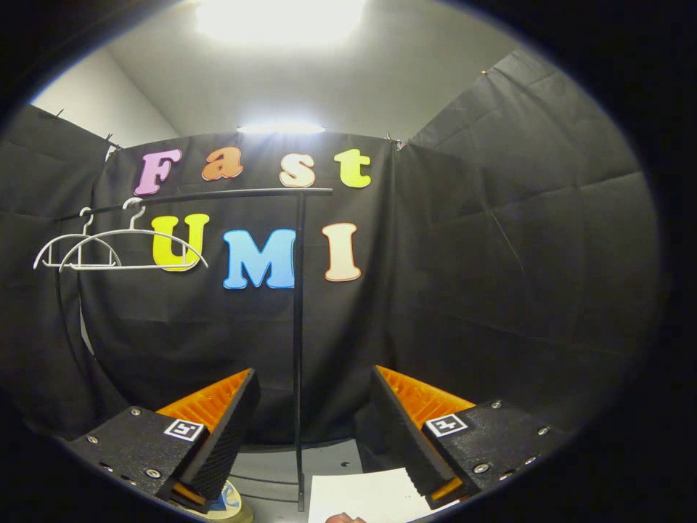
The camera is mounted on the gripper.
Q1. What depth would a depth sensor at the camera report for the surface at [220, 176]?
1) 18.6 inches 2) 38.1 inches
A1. 2

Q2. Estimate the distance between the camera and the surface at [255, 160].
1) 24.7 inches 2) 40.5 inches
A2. 2

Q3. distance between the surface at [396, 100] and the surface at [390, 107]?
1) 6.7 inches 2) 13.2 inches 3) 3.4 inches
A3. 1

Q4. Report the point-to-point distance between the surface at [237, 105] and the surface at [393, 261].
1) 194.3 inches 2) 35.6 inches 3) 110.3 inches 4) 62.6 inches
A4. 3

